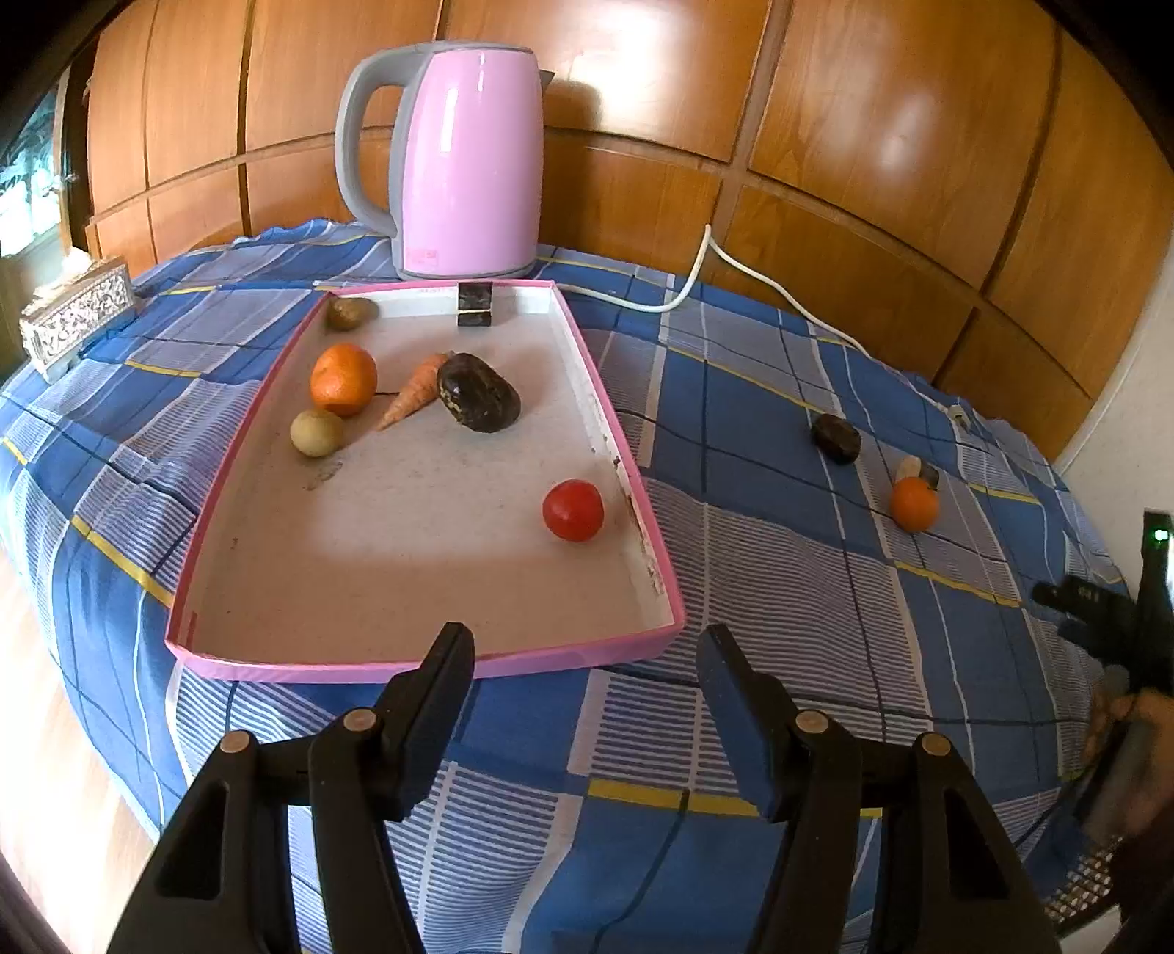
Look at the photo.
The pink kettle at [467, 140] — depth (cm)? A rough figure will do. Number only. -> 27
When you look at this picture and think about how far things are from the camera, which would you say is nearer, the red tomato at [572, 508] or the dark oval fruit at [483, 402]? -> red tomato
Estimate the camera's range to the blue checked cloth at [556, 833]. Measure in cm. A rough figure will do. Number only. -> 12
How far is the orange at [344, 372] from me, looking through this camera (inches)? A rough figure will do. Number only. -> 8
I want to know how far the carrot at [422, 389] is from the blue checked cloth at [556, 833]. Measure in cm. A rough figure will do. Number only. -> 22
